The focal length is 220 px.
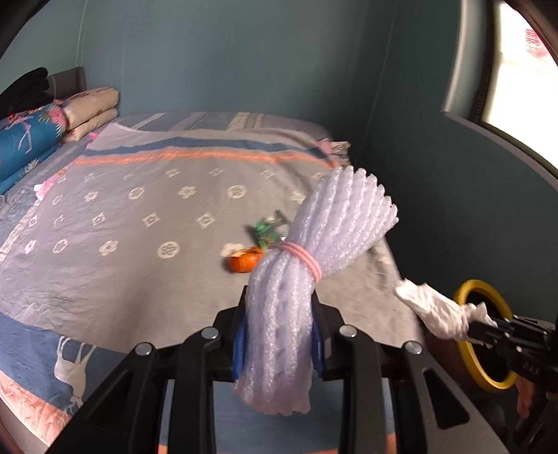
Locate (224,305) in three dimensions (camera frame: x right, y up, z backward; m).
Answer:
(-0.087, -0.124, -0.327)

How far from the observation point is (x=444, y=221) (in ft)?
2.245

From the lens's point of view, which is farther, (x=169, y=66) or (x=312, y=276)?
(x=169, y=66)

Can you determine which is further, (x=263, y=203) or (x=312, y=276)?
(x=263, y=203)

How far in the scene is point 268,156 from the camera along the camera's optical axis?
728mm

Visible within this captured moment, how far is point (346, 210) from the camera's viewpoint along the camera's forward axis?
10.9 centimetres

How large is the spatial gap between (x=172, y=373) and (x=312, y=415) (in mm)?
252

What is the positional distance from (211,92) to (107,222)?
1.389 metres

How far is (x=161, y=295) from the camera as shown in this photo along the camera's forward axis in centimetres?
31.8

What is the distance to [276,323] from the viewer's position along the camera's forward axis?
79 mm

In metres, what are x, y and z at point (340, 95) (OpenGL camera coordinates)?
(0.446, 0.965, -1.366)

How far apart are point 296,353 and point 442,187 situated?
3.100 ft

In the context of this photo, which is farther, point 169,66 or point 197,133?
point 169,66

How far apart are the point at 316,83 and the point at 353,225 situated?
63.47 inches

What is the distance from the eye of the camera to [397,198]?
3.485 ft

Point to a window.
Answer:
(520,71)

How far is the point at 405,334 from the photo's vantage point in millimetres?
309

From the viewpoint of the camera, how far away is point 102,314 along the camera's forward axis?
0.257 metres
